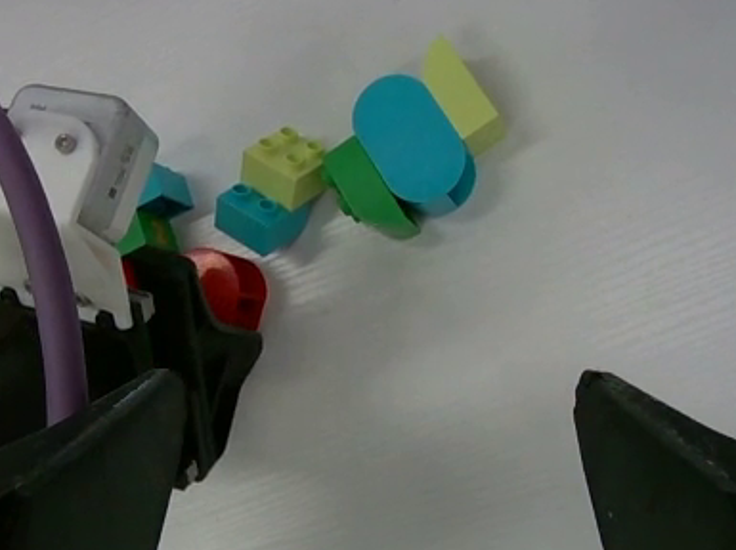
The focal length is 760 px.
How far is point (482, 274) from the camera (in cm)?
34.8
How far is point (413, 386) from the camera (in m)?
0.351
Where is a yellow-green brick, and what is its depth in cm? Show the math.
Location: (452, 84)
Endpoints: (428, 47), (492, 144)
Span in pixels = √((492 − 428)² + (144 − 47)²) = 116 px
True span ≈ 5.2 cm
Depth = focal length × true span / span in pixels = 760 × 5.2 / 116 = 34.1 cm
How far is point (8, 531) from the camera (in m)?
0.082
